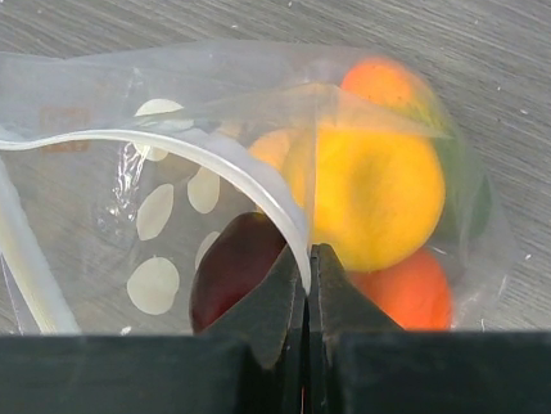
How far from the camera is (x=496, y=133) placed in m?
0.308

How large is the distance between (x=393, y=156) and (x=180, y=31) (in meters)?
0.217

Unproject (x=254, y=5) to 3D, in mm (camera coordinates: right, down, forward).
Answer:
(-14, -142, 353)

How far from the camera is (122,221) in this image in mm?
373

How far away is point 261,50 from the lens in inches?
13.68

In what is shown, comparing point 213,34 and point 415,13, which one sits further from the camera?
point 213,34

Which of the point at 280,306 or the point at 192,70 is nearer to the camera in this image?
the point at 280,306

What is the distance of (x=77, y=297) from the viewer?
369mm

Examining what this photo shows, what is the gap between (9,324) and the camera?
39.3 centimetres

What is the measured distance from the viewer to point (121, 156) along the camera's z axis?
0.375 m

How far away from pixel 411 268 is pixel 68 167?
265 mm

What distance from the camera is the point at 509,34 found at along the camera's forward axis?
308 mm

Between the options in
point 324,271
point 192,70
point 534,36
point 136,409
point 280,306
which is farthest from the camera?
point 192,70

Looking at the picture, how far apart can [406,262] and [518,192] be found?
0.358 feet

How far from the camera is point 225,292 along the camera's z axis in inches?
9.14

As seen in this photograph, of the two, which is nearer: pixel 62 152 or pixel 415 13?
pixel 415 13

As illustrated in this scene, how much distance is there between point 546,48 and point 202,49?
23.1cm

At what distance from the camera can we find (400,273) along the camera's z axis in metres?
0.248

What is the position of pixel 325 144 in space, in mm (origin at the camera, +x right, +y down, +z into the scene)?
(23, -28, 224)

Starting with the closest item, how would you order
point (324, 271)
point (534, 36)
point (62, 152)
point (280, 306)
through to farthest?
point (280, 306), point (324, 271), point (534, 36), point (62, 152)

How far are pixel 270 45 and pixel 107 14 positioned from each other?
0.431 feet

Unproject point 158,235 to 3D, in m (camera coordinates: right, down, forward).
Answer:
(-0.082, 0.020, 0.365)

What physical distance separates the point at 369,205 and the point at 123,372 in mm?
191
